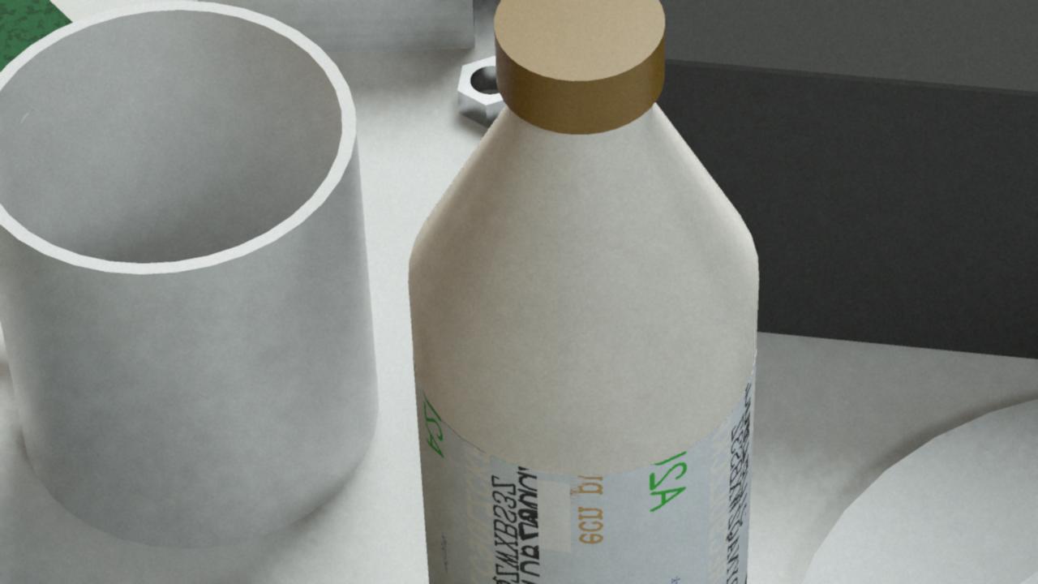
Pixel (231, 513) vs pixel (731, 384): is the first one farther from the camera? (yes/no)
Yes
Depth comparison between pixel (705, 521) and pixel (56, 442): which is farther?
I'd go with pixel (56, 442).
Need depth of pixel (85, 39) from the camera. [metres] Round it.
The camera is 0.77 meters from pixel (85, 39).
What's the 3D distance pixel (231, 513) to pixel (140, 233), in metres? Round it.
Close to 0.08 meters.
